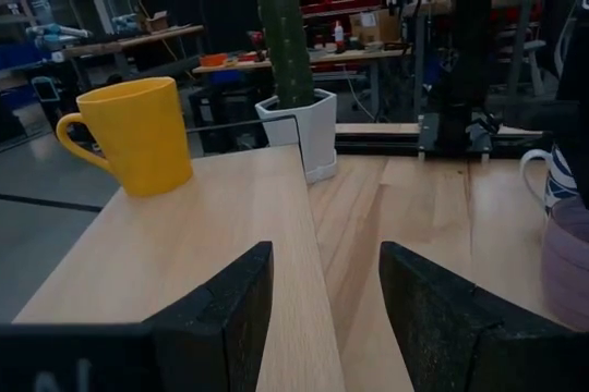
Q: Pulling the orange-yellow mug toward the side edge of the photo it's closest to: right or left?
A: left
Q: From the camera's view, to sweep the handle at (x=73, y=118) away from the gripper, do you sweep to the right?
A: no
Q: If someone said the camera shows the orange-yellow mug on the gripper's right, would you disagree or agree?
A: disagree
Q: Which gripper side, right or left, should face away from the handle for a sideways push, as the camera sees it?
A: right
